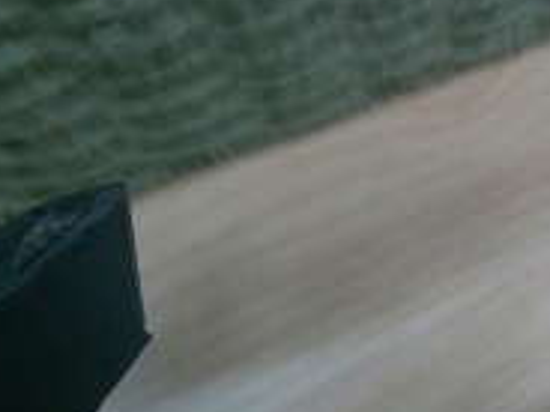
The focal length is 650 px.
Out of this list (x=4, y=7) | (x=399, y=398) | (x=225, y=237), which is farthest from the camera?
(x=225, y=237)

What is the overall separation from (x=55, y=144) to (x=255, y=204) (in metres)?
0.047

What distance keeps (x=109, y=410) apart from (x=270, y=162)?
0.224 ft

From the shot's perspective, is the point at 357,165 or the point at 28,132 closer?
the point at 28,132

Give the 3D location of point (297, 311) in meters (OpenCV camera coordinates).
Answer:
(0.006, 0.024, 0.152)

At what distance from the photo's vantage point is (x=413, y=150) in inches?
6.54

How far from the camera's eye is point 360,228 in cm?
15.8

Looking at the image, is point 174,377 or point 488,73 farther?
point 488,73

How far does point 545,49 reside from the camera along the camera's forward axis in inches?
6.83

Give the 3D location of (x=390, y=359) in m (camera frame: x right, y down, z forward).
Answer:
(0.026, 0.034, 0.143)

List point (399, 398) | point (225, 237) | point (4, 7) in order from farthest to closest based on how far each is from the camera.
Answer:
point (225, 237), point (399, 398), point (4, 7)

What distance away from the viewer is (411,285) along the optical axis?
150mm

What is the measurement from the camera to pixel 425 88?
0.565 ft

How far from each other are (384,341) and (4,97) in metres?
0.091

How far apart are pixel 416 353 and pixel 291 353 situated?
0.028m

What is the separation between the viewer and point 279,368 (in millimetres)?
147

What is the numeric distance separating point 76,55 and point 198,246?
56mm

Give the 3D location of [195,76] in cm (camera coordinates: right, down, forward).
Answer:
(-1.6, -2.7, 13.9)

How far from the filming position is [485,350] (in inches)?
5.52

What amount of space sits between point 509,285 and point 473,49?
0.206 feet

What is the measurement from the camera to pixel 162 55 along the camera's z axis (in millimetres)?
132

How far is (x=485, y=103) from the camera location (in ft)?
0.556

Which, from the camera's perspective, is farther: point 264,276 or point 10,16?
point 264,276
